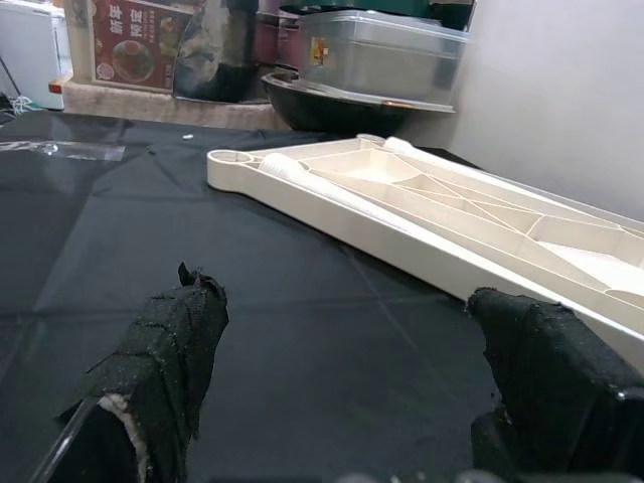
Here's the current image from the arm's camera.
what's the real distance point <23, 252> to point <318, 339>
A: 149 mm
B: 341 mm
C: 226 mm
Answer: C
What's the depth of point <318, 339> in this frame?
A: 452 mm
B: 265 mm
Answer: B
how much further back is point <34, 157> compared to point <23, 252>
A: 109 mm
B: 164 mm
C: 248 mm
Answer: B
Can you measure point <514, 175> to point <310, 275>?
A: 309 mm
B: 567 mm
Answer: B
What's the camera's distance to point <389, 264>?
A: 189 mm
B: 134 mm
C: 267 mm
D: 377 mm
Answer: D
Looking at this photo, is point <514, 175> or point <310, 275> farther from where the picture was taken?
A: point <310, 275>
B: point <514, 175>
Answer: B
